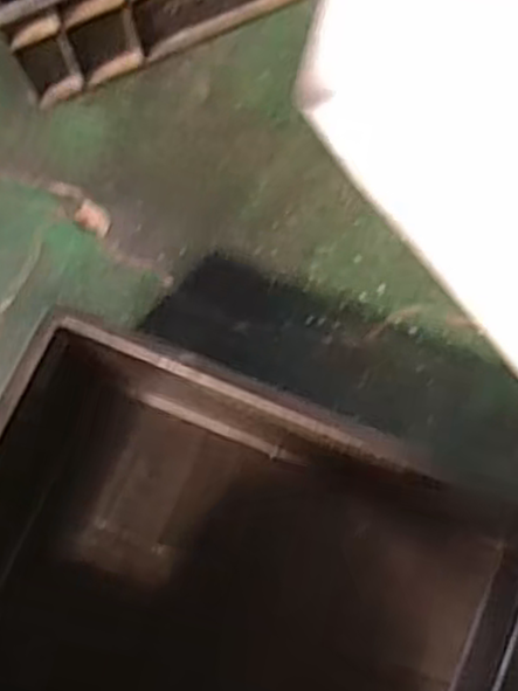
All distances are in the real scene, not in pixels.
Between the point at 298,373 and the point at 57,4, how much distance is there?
1.017 feet

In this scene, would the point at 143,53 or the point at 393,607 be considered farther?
the point at 143,53

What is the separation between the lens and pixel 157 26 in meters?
0.729

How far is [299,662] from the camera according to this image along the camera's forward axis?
626 mm

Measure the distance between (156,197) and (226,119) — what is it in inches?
3.31

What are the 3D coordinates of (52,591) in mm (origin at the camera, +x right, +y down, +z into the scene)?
(-139, 165, 626)

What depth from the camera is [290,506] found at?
2.144 ft

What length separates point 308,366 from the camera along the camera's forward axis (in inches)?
26.58

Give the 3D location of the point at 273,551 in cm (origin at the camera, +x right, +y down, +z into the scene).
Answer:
(1.0, 14.4, 64.8)

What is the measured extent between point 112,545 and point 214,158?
304mm

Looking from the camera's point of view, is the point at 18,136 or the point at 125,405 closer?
the point at 125,405

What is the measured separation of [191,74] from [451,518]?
1.324 ft

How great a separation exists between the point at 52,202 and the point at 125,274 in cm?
8.5

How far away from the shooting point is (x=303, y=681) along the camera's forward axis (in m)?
0.622

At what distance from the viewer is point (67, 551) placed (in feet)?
2.088

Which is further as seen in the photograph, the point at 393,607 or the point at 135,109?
the point at 135,109

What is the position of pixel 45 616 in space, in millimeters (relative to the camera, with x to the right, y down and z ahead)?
(-142, 181, 622)

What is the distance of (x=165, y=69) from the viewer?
2.480ft

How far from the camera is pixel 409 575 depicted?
0.630m

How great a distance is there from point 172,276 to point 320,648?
29.0cm

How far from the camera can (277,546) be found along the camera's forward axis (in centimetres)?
64.9
